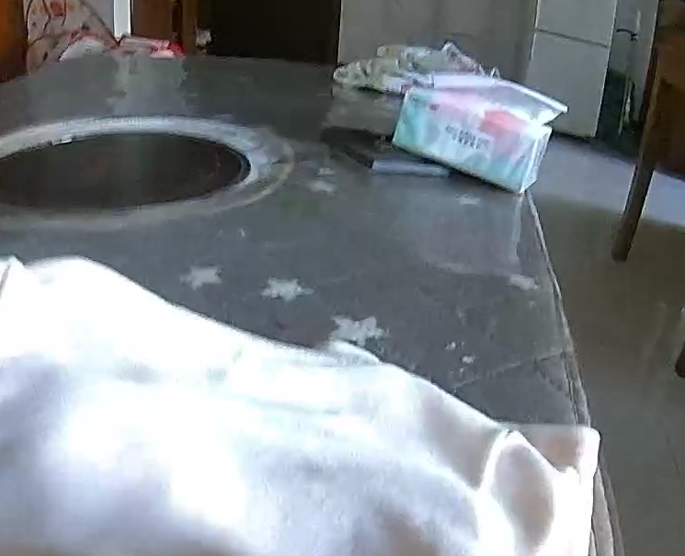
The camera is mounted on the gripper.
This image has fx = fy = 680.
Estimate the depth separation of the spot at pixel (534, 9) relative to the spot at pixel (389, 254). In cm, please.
329.2 centimetres.
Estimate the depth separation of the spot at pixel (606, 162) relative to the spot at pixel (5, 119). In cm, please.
291.4 centimetres.
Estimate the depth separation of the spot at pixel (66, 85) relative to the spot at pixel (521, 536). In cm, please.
66.8 centimetres.
